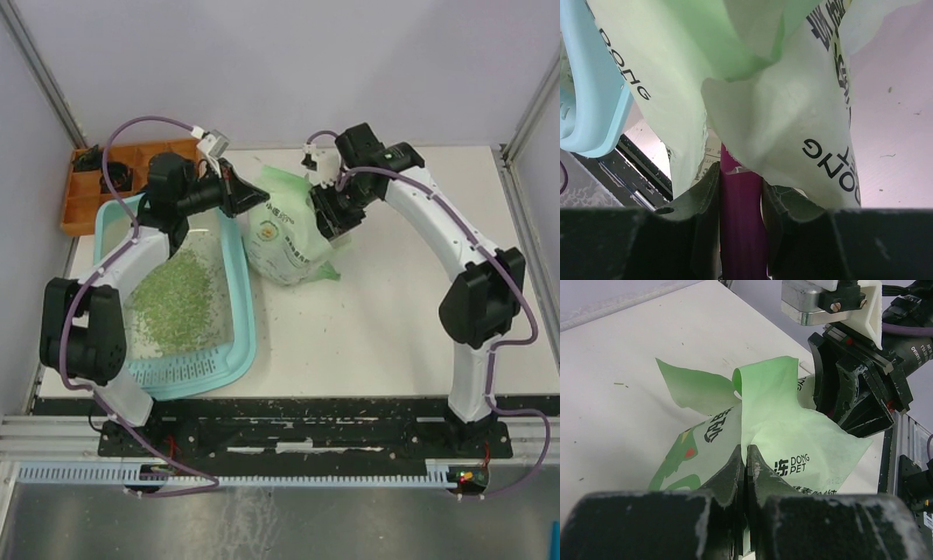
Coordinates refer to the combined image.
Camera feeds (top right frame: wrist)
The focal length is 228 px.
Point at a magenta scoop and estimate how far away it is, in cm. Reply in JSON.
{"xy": [742, 227], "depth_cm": 10.1}
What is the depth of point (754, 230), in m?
0.101
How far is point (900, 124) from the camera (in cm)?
26.4
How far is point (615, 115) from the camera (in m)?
0.282
